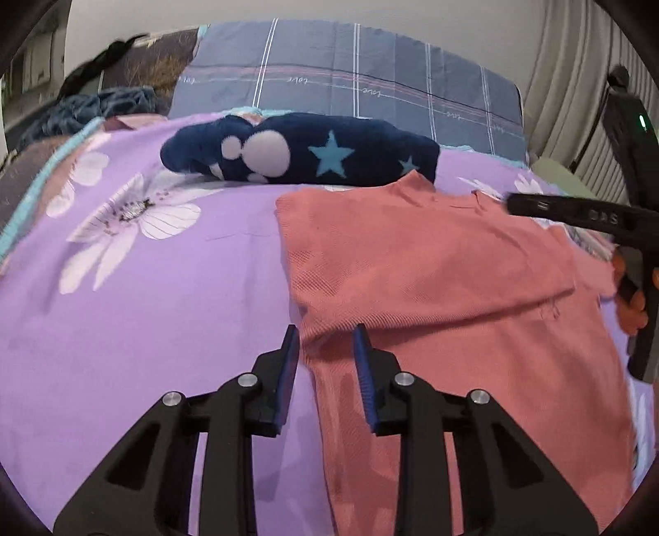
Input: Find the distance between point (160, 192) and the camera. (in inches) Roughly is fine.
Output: 11 inches
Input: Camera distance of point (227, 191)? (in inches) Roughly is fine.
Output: 11 inches
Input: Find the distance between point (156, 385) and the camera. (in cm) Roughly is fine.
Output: 12 centimeters
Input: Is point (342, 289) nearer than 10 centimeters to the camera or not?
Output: Nope
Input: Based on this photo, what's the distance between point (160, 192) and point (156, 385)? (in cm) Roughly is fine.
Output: 27 centimeters
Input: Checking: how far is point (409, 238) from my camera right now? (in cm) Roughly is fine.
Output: 23 centimeters
